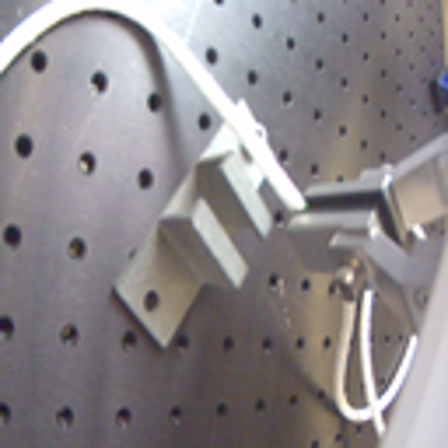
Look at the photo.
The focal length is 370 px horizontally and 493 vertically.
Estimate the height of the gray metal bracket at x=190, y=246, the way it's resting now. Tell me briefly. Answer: It stands 2.9 centimetres high.
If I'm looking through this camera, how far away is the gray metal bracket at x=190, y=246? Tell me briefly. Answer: Roughly 14.0 centimetres from the viewpoint.
